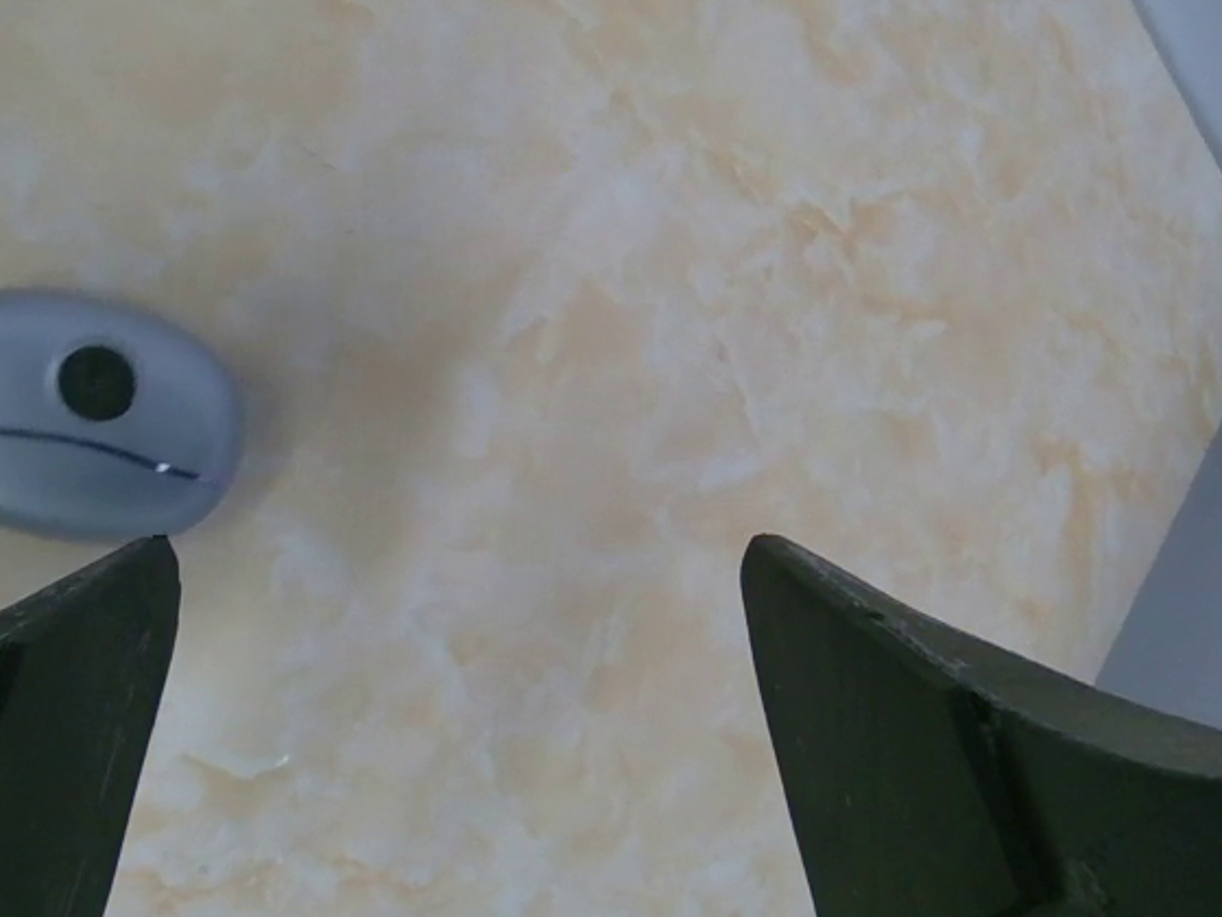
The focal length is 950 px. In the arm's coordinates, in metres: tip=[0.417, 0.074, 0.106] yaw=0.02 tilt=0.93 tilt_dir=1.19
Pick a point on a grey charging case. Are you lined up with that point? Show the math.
Grey charging case: at (70, 439)
Where the gripper would land if lowered straight down: (296, 495)
Error right in the image ≈ -0.052 m
Error up in the image ≈ 0.016 m
Image right, in the arm's axes = (cos(yaw), sin(yaw)) = (cos(0.02), sin(0.02)) = (1.000, 0.020)
Image up, in the arm's axes = (-sin(yaw), cos(yaw)) = (-0.020, 1.000)
Move = error right × image right + error up × image up = -0.052 × (1.000, 0.020) + 0.016 × (-0.020, 1.000) = (-0.052, 0.015) m
Goal = tip + move = (0.417, 0.074) + (-0.052, 0.015) = (0.365, 0.089) m
Distance to move = √((-0.052)² + 0.015²) = 0.054 m
Lined up (within 0.02 m)? 0.054 ≥ 0.02, so no
